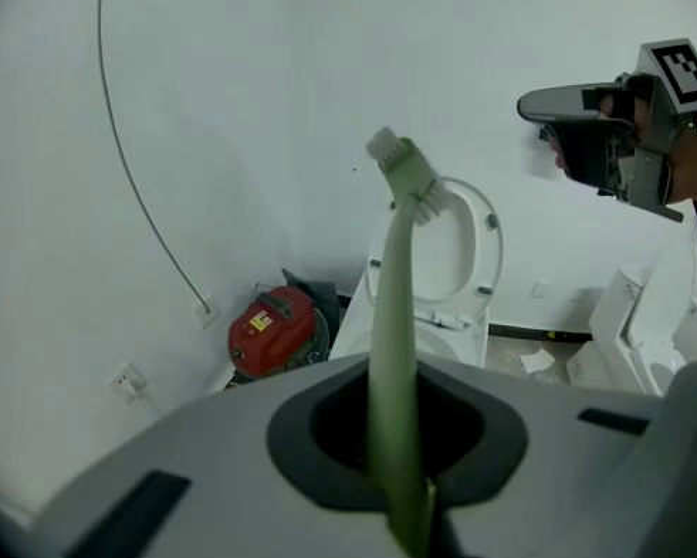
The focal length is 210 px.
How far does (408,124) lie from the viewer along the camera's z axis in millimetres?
624

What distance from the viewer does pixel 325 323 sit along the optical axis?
0.733 m

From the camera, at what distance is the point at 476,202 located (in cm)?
45.5

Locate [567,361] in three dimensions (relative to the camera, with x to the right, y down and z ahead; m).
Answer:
(1.139, 0.501, 0.776)

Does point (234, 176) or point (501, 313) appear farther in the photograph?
point (501, 313)

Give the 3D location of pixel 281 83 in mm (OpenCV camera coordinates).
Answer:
(-294, -742, 628)

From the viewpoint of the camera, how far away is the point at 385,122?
2.127 feet

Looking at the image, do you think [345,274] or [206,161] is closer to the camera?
[206,161]

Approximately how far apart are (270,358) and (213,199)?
1.617ft

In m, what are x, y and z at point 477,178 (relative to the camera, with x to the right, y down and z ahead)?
(0.473, -0.370, 0.642)

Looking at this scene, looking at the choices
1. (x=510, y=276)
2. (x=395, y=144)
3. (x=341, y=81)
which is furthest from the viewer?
(x=510, y=276)

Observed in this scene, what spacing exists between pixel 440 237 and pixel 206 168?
0.708 metres

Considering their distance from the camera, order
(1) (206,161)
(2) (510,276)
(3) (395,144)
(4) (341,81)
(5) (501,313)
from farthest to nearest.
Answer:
(5) (501,313)
(2) (510,276)
(4) (341,81)
(1) (206,161)
(3) (395,144)

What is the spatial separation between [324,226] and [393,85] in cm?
65.6

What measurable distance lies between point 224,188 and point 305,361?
0.585 meters

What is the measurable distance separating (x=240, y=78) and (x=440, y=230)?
0.793 m

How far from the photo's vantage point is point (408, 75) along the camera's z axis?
20.62 inches

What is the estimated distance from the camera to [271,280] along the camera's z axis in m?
0.968

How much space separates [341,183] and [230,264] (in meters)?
0.530

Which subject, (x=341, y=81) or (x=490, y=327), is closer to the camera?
(x=341, y=81)

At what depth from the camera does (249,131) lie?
0.612m

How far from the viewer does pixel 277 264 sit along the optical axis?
97.9 centimetres

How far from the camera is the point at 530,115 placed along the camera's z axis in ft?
0.411
